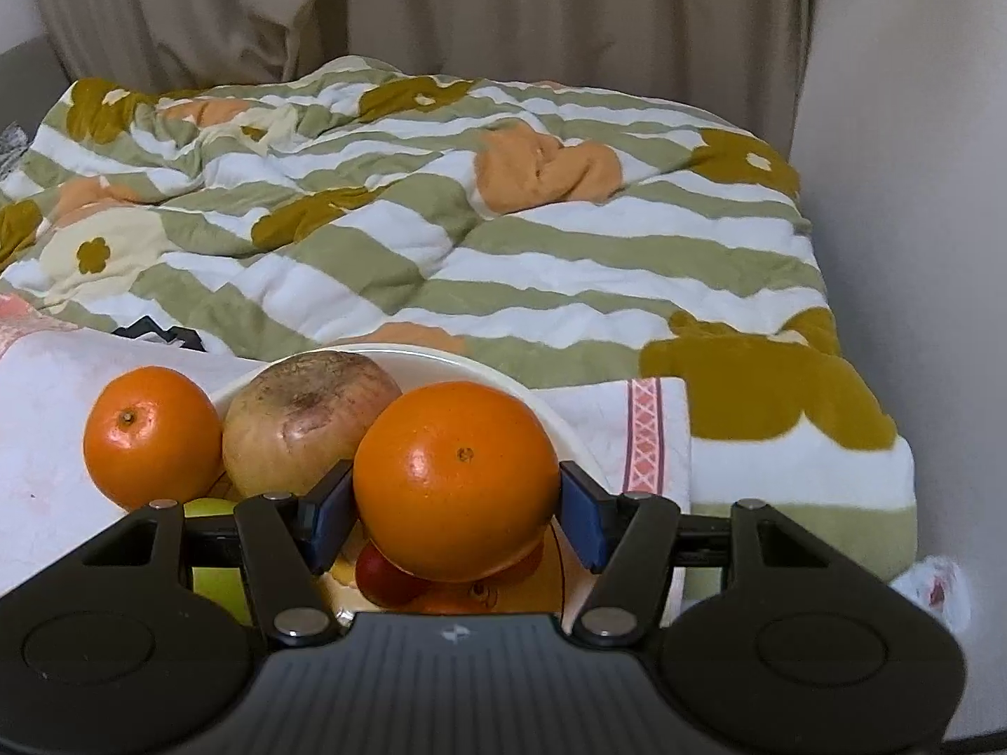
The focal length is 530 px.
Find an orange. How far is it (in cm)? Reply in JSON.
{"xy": [455, 470], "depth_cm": 11.5}
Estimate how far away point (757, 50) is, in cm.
91.3
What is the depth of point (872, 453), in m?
0.28
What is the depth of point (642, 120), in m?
0.87
